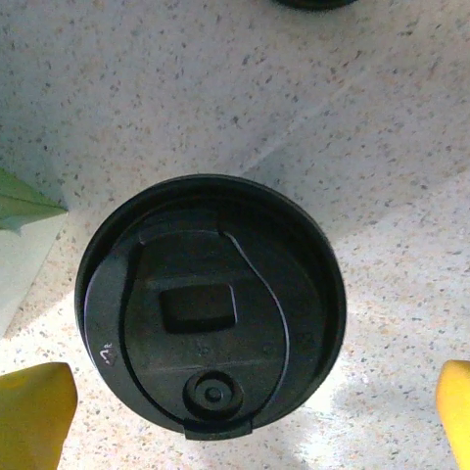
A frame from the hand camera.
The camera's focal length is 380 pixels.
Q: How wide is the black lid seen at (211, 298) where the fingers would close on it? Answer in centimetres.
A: About 8.1 cm
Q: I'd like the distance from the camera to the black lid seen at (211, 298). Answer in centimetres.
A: About 11.2 cm
